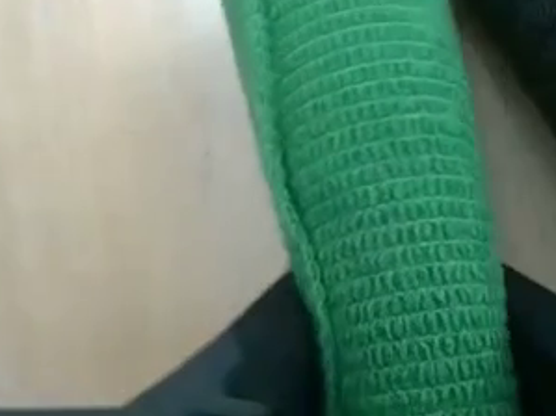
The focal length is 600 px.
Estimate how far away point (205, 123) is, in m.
0.116
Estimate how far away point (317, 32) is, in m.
0.085
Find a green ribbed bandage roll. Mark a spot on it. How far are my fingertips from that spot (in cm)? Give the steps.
Where the fingertips would meet: pixel (390, 272), depth ≈ 11.0 cm
Green ribbed bandage roll: pixel (367, 199), depth ≈ 8.1 cm
Ahead = object depth − fingertip depth = 8.1 − 11.0 = -2.9 cm
Right of the fingertips ≈ -0.6 cm
Down from the fingertips ≈ -1.5 cm
Distance = √(ahead² + right² + down²) = √((-2.9)² + (-0.6)² + (-1.5)²) = 3.3 cm
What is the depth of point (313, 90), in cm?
8.5
